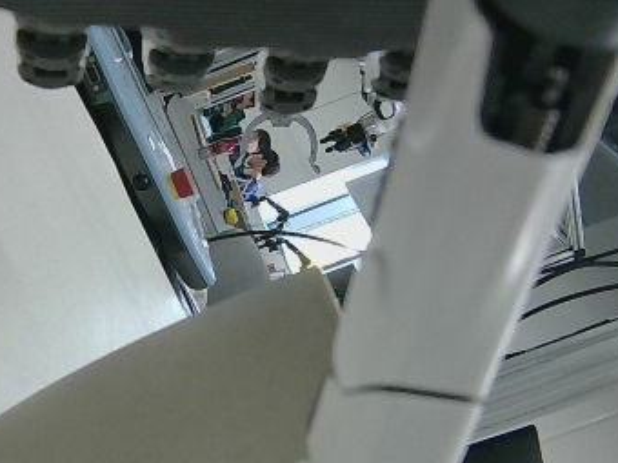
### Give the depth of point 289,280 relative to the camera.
roughly 19.6 centimetres

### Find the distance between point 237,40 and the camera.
roughly 9.7 centimetres

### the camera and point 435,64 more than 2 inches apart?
yes

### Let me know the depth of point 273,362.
roughly 17.4 centimetres

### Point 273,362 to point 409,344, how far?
roughly 9.0 centimetres

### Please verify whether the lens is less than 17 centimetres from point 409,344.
yes

